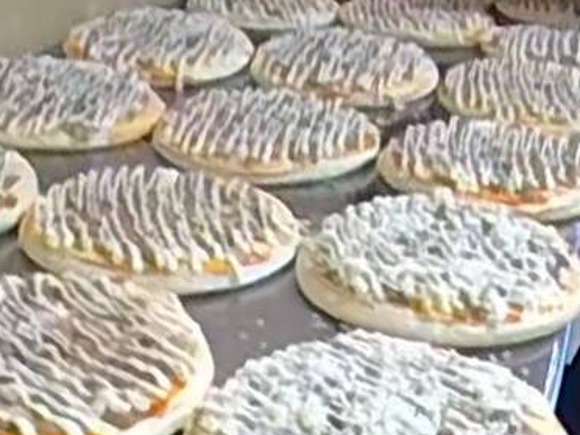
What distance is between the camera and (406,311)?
71.5 centimetres

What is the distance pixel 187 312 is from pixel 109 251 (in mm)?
87

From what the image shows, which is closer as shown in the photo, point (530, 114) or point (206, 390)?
point (206, 390)

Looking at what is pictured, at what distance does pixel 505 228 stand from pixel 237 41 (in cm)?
51.8

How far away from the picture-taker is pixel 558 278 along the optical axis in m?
0.759

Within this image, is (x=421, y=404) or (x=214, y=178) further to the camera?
(x=214, y=178)

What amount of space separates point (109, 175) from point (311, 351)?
1.001ft

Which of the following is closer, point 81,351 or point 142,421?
point 142,421

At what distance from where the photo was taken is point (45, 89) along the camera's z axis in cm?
104.2

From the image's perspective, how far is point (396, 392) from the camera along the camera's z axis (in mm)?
612

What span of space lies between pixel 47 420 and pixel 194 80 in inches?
24.54

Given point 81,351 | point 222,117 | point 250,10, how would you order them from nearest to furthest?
1. point 81,351
2. point 222,117
3. point 250,10

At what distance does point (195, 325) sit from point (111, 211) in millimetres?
179

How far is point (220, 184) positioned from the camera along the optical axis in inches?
35.20

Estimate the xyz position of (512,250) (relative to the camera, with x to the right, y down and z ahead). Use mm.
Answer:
(157, 23, 782)

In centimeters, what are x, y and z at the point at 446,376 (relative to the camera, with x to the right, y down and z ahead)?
(8.8, 9.0, 62.5)

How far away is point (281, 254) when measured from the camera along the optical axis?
31.50 inches

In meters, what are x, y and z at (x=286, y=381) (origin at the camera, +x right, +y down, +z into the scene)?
(-0.002, 0.090, 0.615)

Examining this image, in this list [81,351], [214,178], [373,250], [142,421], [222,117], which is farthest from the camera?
[222,117]

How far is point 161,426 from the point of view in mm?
592

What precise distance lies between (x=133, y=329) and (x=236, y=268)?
4.66 inches

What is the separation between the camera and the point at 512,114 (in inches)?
41.96

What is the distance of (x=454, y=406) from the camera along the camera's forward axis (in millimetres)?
600
